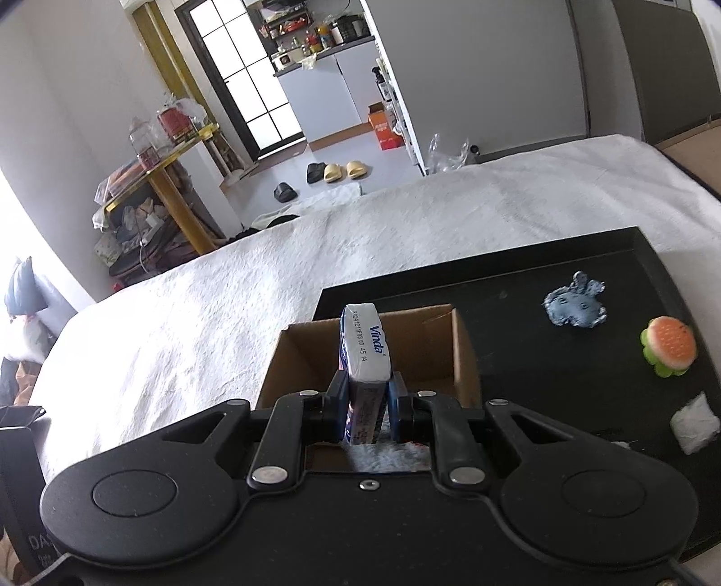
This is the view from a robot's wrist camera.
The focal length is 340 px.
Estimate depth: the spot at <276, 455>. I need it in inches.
Approximately 2.4 inches
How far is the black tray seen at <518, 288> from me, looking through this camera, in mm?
Approximately 338 millimeters
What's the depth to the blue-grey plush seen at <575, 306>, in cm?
Approximately 27.5 centimeters
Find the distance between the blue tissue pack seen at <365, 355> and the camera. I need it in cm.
Approximately 11.8 centimeters
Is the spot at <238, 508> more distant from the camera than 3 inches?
No
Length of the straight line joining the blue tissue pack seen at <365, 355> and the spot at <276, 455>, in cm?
Approximately 6.0 centimeters
